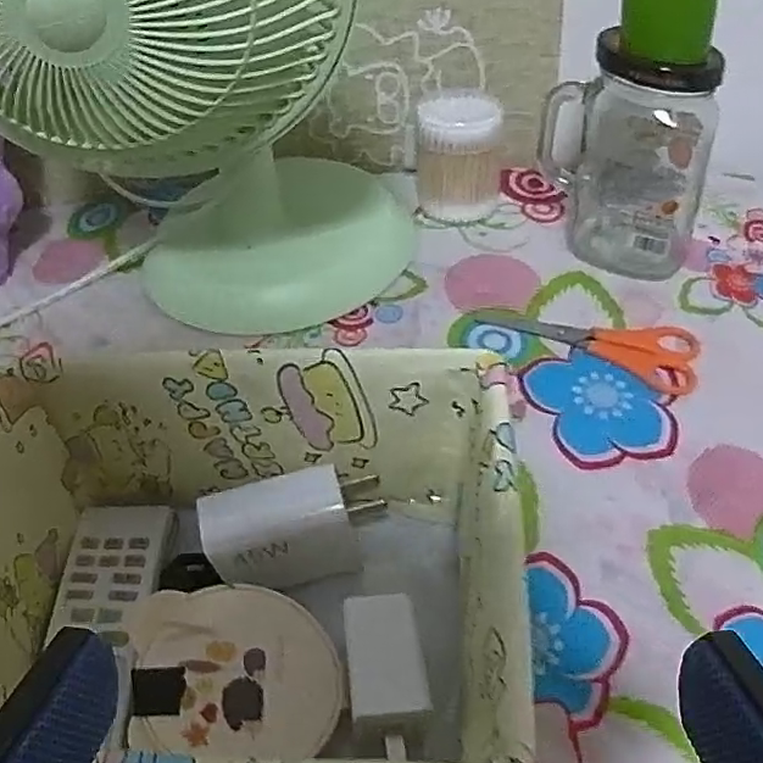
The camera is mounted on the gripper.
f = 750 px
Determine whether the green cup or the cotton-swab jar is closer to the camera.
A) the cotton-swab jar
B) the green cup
B
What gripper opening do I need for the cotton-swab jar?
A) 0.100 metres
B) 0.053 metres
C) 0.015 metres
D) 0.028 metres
B
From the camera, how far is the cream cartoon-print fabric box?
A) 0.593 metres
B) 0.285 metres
B
